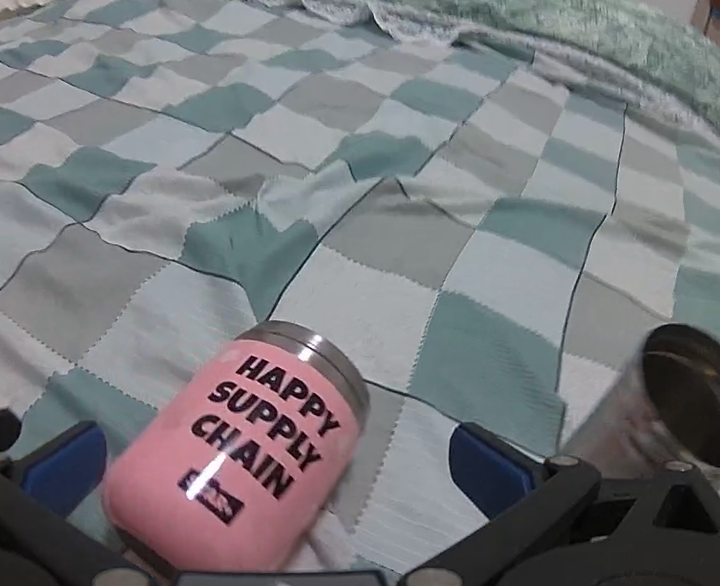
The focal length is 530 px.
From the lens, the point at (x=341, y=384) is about 23.1 centimeters away.
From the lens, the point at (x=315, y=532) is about 23.7 centimeters away.
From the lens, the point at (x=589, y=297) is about 43.0 centimeters away.
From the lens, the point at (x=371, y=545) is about 24.8 centimeters away.
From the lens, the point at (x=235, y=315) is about 32.5 centimeters away.
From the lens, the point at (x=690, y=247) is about 51.3 centimeters away.
